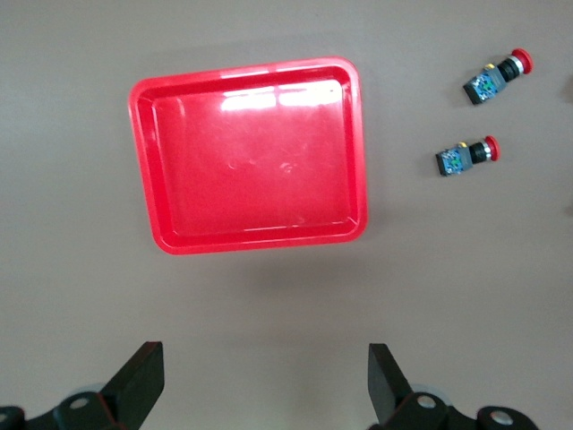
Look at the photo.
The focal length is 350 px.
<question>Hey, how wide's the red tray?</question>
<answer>33.2 cm.</answer>
